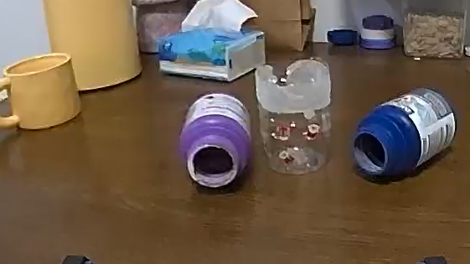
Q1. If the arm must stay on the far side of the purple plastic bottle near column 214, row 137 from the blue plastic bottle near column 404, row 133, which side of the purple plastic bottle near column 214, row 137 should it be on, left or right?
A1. left

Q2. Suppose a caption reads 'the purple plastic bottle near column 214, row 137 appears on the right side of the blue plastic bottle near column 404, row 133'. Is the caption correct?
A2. no

